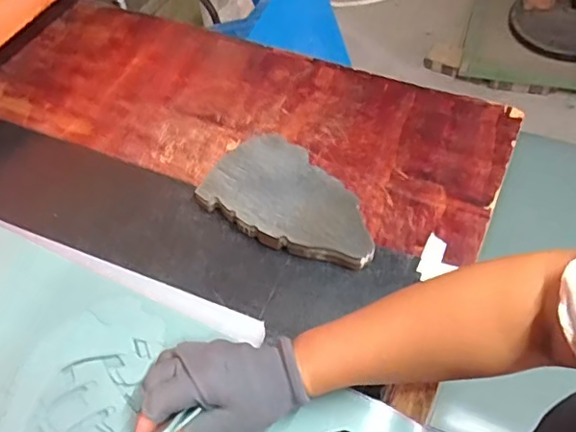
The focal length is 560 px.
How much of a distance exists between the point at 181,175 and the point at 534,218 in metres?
1.169

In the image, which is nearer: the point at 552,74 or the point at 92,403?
the point at 92,403

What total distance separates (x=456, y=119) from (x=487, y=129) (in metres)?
0.039

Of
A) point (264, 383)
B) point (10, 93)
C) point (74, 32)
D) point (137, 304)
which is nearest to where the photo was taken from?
point (264, 383)

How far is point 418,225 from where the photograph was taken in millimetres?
597

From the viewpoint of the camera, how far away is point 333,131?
68.6 centimetres

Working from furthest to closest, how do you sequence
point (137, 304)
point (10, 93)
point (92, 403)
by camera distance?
1. point (10, 93)
2. point (137, 304)
3. point (92, 403)

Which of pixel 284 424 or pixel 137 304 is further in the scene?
pixel 137 304

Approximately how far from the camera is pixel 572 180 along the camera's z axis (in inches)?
58.22

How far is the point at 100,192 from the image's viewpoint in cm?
63.6

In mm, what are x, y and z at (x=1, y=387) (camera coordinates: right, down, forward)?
(-237, 142, 457)

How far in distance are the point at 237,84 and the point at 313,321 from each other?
14.26 inches

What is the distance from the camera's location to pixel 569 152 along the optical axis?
1.485 m

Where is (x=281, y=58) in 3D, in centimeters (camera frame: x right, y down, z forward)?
(-0.8, -20.9, 76.5)

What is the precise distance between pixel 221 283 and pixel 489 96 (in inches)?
67.50

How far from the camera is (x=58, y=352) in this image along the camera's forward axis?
471 millimetres

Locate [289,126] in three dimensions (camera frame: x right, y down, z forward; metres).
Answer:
(0.002, -0.108, 0.696)

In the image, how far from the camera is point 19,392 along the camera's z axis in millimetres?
453

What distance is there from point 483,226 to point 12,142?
1.834ft

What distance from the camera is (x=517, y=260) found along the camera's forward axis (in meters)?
0.381

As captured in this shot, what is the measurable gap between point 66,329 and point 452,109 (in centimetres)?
50.5

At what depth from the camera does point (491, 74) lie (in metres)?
2.094

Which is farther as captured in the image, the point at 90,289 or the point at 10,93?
the point at 10,93
